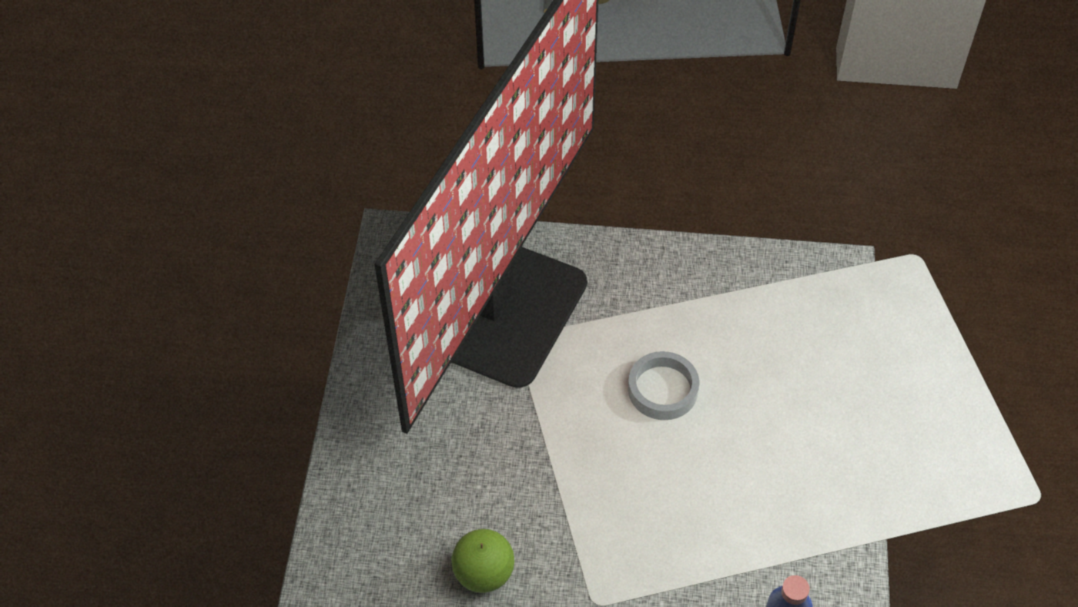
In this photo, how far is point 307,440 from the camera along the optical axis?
288.0 cm

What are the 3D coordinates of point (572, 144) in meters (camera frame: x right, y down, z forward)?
(0.047, -0.225, 2.045)

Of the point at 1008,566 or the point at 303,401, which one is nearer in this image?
the point at 1008,566

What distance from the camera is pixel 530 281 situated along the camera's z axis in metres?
2.077

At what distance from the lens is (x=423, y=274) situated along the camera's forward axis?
1.669 meters

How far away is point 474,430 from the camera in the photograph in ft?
6.389

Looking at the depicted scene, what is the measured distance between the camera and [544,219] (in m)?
3.203

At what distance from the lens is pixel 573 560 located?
6.026ft

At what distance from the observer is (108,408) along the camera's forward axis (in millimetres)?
2926

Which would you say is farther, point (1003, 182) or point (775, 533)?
point (1003, 182)

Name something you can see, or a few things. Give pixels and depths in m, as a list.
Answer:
- monitor (493, 223): 1.840 m

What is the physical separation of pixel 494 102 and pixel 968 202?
1.840 metres

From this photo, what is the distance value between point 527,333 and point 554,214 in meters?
1.211

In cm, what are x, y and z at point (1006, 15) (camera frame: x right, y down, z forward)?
(115.2, -70.8, 356.6)

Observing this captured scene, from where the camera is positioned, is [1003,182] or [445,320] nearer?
[445,320]

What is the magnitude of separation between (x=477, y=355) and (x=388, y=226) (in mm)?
274

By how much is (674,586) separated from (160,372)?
59.60 inches

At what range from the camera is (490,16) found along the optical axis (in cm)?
356.7
